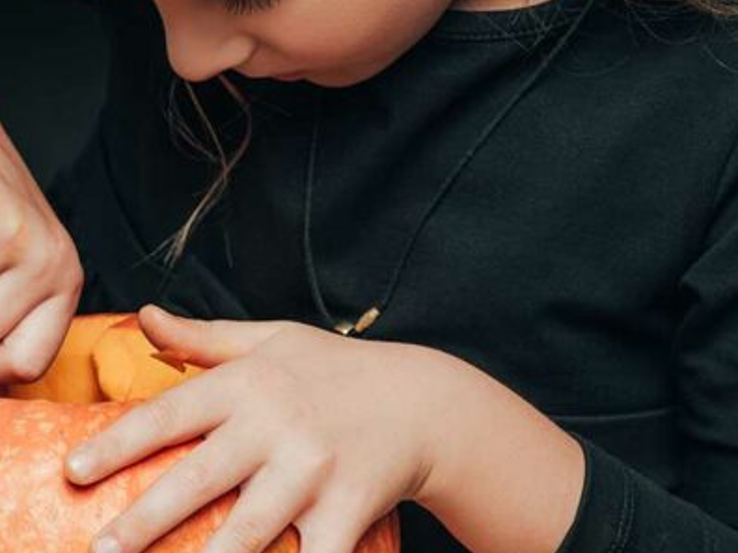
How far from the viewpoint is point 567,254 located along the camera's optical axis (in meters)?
1.03

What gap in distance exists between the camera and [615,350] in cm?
104

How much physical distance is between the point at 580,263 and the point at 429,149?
89mm

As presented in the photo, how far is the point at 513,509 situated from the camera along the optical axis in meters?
0.86

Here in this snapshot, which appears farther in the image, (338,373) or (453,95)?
(453,95)

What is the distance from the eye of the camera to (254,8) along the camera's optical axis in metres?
0.91

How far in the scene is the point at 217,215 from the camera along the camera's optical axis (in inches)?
43.8

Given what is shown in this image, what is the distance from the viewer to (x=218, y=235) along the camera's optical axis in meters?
1.11

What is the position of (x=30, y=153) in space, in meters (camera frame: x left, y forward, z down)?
(0.39, 2.55, -0.14)

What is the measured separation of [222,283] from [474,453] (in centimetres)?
30

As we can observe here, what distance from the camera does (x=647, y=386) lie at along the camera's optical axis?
105cm

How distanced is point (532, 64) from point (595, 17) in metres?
0.04

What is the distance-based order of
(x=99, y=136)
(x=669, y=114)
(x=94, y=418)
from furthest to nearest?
(x=99, y=136) > (x=669, y=114) > (x=94, y=418)

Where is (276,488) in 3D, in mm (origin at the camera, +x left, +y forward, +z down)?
(32, 782, 73)

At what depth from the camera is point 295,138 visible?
3.54 ft

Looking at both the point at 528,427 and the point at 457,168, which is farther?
the point at 457,168

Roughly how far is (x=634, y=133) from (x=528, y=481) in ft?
0.72

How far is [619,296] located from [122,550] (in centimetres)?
34

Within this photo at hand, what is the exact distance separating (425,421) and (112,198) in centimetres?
40

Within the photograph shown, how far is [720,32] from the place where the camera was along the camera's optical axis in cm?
102

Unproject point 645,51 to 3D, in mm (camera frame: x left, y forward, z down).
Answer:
(-125, 1032, -102)

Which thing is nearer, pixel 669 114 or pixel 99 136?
pixel 669 114

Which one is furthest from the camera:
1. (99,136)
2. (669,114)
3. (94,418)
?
(99,136)
